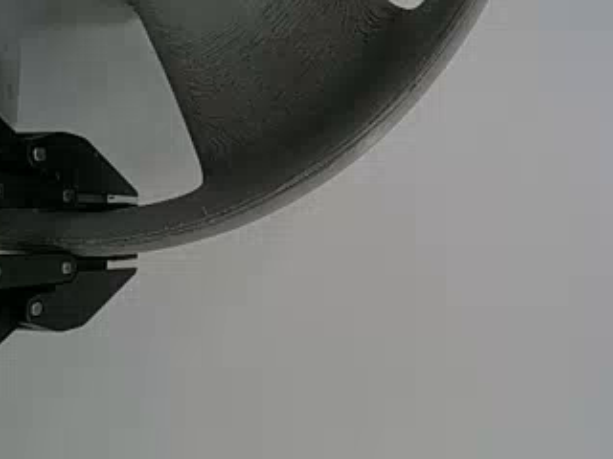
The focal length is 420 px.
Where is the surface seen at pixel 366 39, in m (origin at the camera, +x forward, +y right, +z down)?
(0.135, 0.020, -0.062)

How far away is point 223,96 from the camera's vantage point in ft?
0.454

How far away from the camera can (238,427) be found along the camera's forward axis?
0.217 metres

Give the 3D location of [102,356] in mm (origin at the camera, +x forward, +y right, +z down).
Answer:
(208, -104, 65)

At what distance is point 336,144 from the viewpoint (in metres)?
0.116

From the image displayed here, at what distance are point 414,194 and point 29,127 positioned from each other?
19.8 cm

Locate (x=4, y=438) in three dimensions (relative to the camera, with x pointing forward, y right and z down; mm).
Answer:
(205, -153, 107)

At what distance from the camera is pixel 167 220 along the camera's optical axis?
0.121 meters

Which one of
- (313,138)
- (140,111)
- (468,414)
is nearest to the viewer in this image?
(313,138)

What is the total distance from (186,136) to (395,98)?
128 millimetres

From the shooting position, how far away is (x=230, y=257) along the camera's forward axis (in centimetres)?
21.3

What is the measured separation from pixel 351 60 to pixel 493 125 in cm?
12.5

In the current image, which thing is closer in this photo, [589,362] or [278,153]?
[278,153]

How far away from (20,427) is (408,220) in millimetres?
227

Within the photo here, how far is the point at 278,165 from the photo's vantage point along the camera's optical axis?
125mm

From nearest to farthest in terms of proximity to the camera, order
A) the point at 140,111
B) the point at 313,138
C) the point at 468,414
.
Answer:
1. the point at 313,138
2. the point at 140,111
3. the point at 468,414

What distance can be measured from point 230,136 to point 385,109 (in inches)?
2.06

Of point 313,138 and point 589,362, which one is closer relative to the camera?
point 313,138

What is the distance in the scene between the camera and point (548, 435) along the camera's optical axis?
0.769ft

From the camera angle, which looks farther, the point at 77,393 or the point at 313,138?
the point at 77,393

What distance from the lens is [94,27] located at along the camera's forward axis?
20.2 cm

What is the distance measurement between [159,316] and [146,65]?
127 mm

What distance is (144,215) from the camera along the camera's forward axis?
12.5cm
